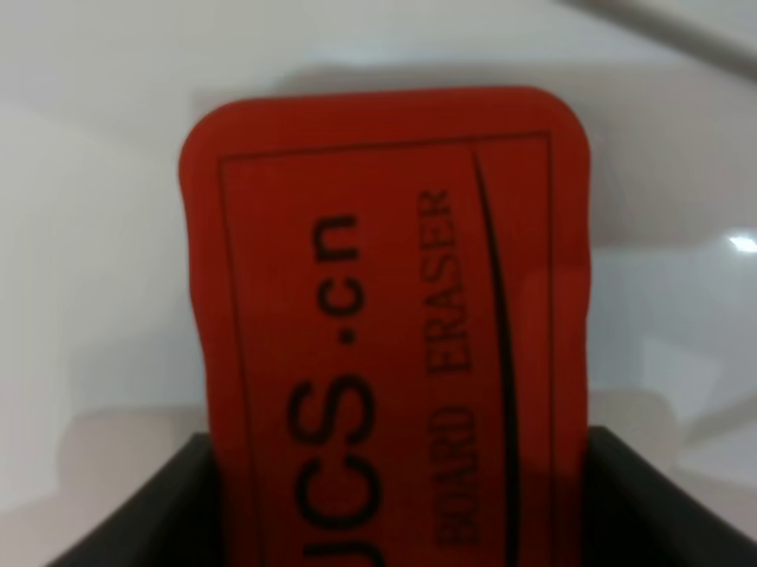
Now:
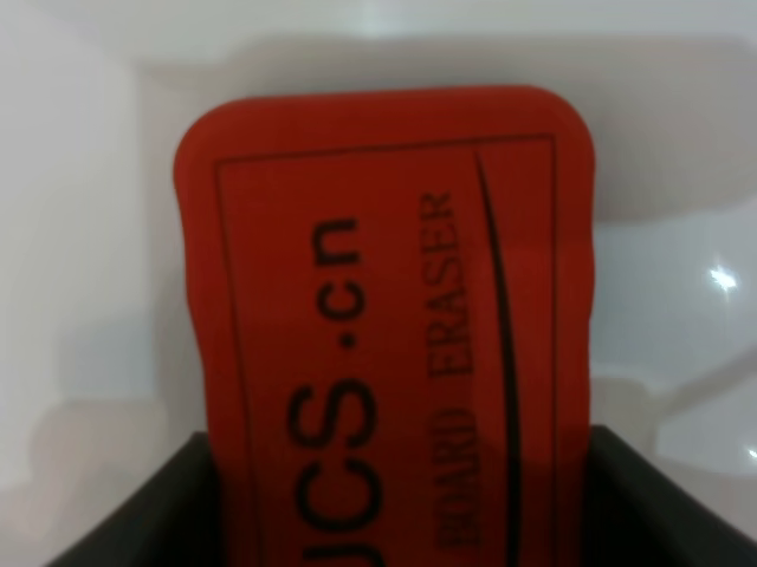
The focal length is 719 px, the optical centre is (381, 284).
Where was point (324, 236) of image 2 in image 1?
moved
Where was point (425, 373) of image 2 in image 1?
moved
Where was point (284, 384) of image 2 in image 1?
moved
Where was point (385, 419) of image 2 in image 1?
moved
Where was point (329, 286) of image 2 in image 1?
moved
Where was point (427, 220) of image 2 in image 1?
moved
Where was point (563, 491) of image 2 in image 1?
moved
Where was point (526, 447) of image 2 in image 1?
moved
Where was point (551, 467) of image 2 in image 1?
moved
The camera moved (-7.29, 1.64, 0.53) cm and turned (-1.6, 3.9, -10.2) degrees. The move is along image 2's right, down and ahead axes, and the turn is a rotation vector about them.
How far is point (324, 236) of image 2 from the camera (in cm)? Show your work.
Match in image 1: it moved, so can't triangulate
Estimated depth: about 9.0 cm
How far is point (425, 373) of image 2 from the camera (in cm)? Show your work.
Match in image 1: it moved, so can't triangulate
Estimated depth: about 9.3 cm
